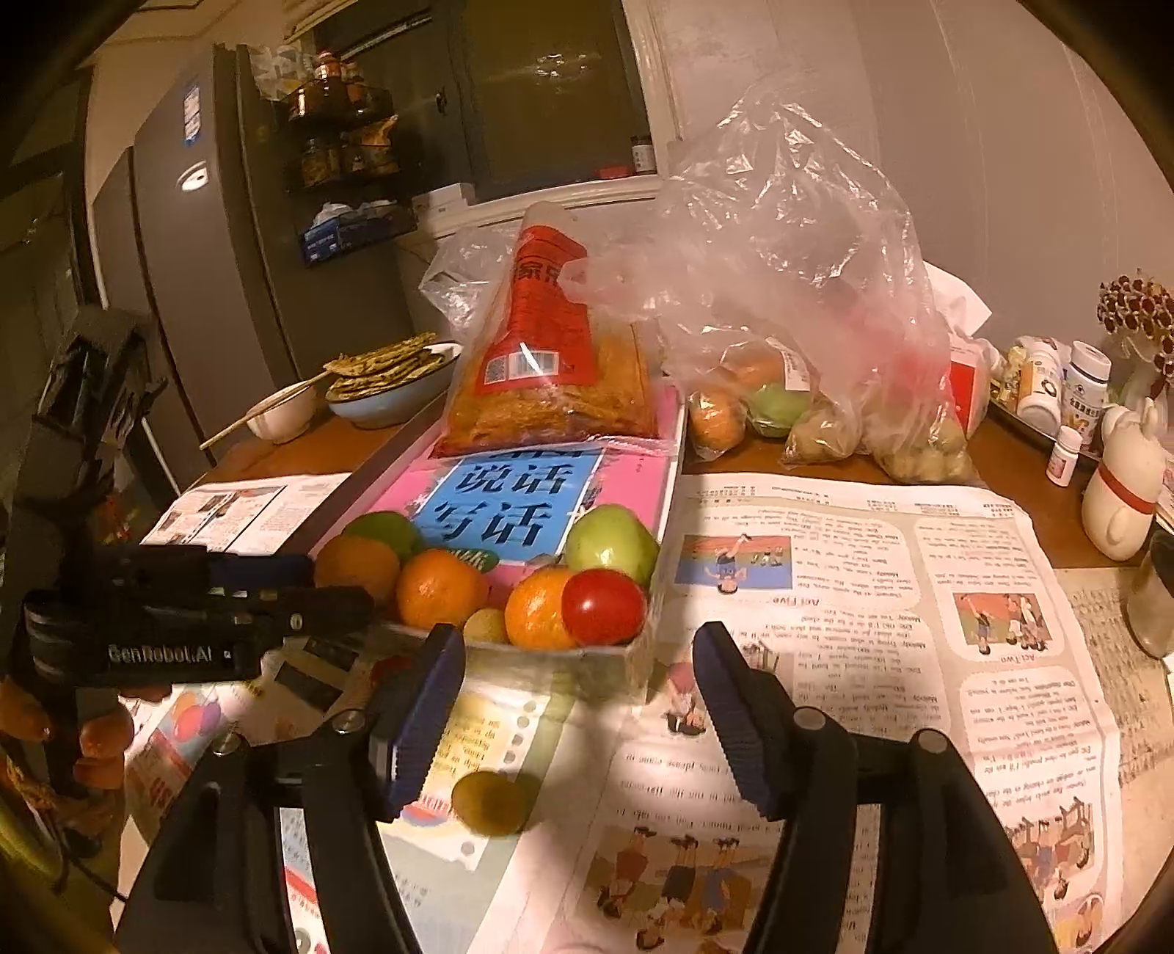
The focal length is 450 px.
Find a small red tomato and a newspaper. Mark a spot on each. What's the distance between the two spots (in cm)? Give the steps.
Small red tomato: pixel (603, 605), depth ≈ 14.4 cm
Newspaper: pixel (880, 587), depth ≈ 19.4 cm
Difference across the image ≈ 14.8 cm
Depth difference = 19.4 - 14.4 = 5.0 cm
Straight-line distance = √(difference across the image² + depth difference²) = √(14.8² + 5.0²) = 15.6 cm
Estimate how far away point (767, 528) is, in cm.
24.3
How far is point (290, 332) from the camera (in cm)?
84.0
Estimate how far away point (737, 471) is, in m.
0.296
